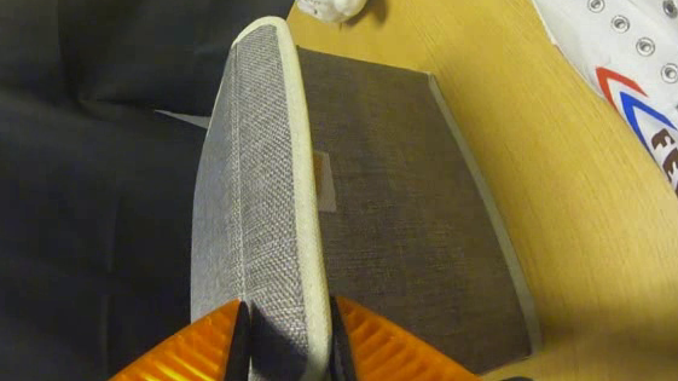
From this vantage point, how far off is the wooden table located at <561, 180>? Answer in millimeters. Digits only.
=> 235
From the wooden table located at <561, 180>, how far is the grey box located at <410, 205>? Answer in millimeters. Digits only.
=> 106
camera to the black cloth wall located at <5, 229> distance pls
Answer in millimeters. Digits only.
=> 675
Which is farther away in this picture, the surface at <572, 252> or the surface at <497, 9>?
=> surface at <497, 9>
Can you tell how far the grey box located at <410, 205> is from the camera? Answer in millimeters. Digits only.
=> 236
